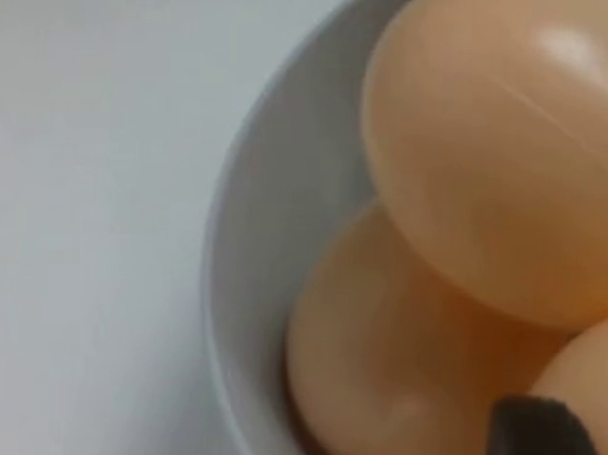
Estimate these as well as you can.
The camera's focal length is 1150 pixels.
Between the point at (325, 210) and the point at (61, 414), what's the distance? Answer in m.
about 0.093 m

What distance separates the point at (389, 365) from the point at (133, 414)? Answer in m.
about 0.097 m

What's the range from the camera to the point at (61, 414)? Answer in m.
about 0.258 m

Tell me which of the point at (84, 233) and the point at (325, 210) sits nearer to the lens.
the point at (325, 210)

